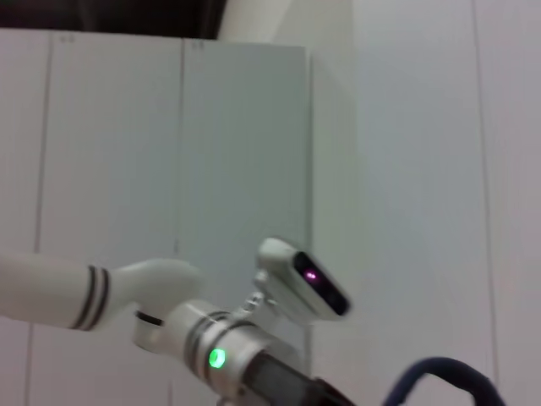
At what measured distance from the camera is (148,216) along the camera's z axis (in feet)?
4.505

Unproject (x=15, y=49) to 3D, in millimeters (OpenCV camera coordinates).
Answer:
(-697, -415, 1380)

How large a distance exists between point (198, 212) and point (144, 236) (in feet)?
0.508

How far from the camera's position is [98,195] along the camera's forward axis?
1.364m

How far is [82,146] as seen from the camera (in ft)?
4.497

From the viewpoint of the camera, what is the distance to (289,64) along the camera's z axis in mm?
1458

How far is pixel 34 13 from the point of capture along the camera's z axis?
434.2 cm

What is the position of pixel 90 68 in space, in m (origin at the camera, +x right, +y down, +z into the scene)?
(-0.504, -0.367, 1.394)

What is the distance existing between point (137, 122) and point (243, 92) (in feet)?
0.987

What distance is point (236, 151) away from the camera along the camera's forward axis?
1420 millimetres

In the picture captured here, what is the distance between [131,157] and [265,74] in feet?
1.438

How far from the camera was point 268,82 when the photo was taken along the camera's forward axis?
4.748 feet

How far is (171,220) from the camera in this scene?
137.8 cm

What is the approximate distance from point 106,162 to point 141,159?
0.295 ft

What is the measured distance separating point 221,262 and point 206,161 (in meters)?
0.281

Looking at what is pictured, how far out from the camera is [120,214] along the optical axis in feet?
4.478

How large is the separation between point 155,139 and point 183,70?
21.1 cm

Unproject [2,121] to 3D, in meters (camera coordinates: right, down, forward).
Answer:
(-0.721, -0.219, 1.359)
